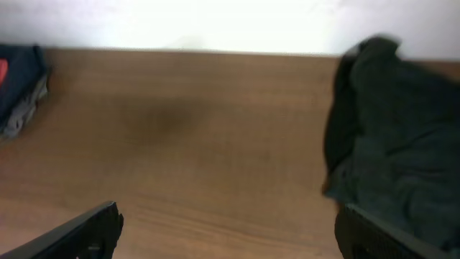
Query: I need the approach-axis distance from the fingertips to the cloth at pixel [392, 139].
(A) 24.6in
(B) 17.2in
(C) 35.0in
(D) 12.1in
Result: D
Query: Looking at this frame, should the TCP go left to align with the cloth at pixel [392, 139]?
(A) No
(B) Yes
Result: A
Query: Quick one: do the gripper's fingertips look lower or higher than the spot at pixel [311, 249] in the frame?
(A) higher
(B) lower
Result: A
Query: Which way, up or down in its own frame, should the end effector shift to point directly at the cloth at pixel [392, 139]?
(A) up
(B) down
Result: B
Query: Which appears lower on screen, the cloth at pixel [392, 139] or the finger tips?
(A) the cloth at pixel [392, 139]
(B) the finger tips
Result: B
